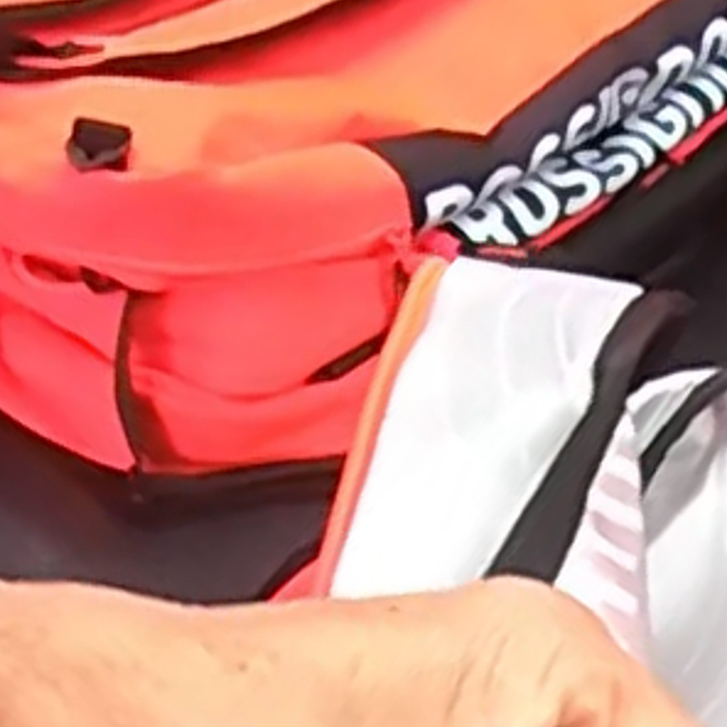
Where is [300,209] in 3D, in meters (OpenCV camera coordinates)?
(-0.025, -0.061, 0.597)

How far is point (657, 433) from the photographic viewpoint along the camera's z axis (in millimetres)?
489

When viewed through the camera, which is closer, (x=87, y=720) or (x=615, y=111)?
(x=87, y=720)

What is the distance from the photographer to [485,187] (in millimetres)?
634

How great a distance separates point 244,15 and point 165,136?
0.205 meters

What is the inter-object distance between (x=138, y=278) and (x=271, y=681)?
0.443 metres

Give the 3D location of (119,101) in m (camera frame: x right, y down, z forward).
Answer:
(-0.099, -0.106, 0.603)

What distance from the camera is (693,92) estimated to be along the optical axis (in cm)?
73.9

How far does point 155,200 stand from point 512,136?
170mm

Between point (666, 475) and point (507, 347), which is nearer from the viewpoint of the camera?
point (507, 347)

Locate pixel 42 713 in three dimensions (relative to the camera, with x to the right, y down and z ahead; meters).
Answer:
(-0.039, 0.042, 0.178)

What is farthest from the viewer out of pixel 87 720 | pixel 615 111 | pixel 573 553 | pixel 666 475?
pixel 615 111

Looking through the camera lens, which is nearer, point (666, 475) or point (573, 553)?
point (573, 553)

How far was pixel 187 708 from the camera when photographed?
6.92 inches

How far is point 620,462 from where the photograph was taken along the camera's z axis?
11.70 inches

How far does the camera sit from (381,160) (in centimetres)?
60.8

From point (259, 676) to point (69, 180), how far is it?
421mm

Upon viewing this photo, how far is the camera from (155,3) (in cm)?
74.2

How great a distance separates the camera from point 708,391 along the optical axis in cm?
48.9

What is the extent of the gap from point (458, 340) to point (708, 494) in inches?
7.22

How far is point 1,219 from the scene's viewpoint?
2.311ft

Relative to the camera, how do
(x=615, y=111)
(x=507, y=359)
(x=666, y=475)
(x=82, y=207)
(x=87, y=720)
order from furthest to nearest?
(x=615, y=111)
(x=82, y=207)
(x=666, y=475)
(x=507, y=359)
(x=87, y=720)

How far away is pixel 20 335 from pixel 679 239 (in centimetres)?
33.1
